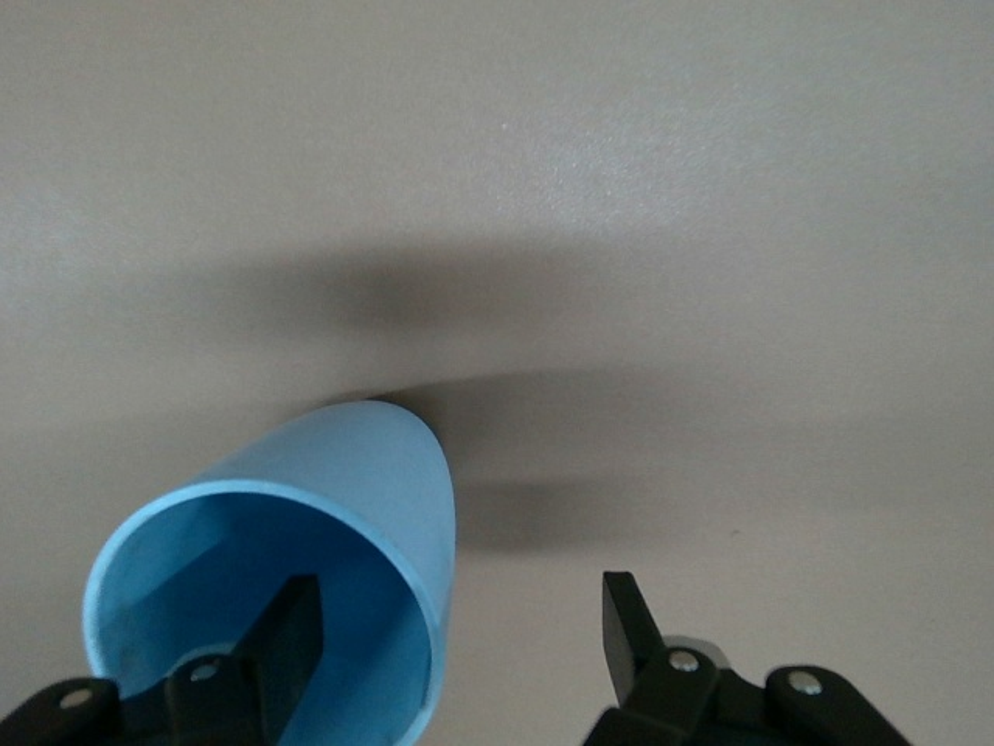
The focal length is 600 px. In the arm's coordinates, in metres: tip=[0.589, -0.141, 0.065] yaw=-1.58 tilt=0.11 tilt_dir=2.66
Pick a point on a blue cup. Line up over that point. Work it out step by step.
Blue cup: pixel (339, 498)
Spot straight below the gripper: (461, 594)
Error right in the picture ≈ -0.022 m
Error up in the picture ≈ 0.040 m
Picture right, in the arm's axes = (cos(yaw), sin(yaw)) = (cos(-1.58), sin(-1.58)) = (-0.009, -1.000)
Picture up, in the arm's axes = (-sin(yaw), cos(yaw)) = (1.000, -0.009)
Move = error right · picture right + error up · picture up = -0.022 · (-0.009, -1.000) + 0.040 · (1.000, -0.009) = (0.040, 0.022) m
Goal = tip + move = (0.589, -0.141) + (0.040, 0.022) = (0.629, -0.119) m
Length of the move = √(0.040² + 0.022²) = 0.046 m
Lined up before the move (within 0.02 m)? 0.046 ≥ 0.02, so no
